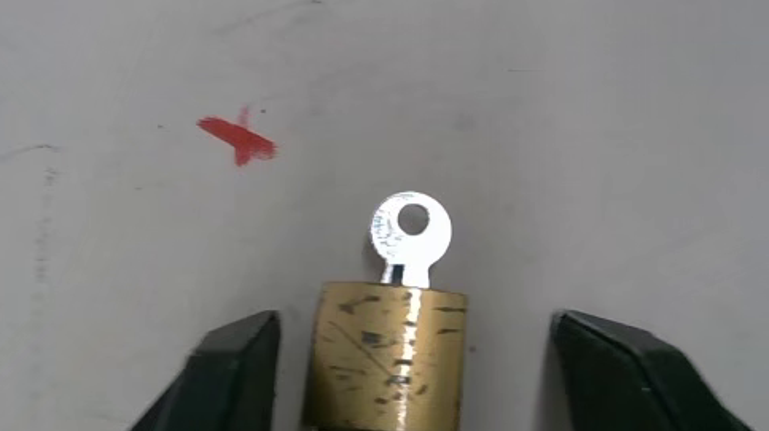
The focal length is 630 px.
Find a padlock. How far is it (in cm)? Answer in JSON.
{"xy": [387, 336], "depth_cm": 9.4}
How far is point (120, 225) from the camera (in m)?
0.112
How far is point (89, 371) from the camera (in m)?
0.105
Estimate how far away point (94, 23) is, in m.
0.123
